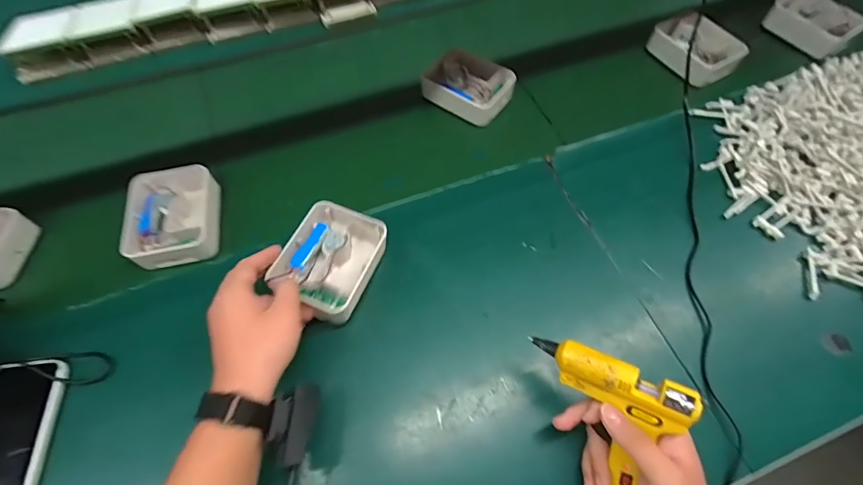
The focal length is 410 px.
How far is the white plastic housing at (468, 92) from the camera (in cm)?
66.1
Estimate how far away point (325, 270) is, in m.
0.468
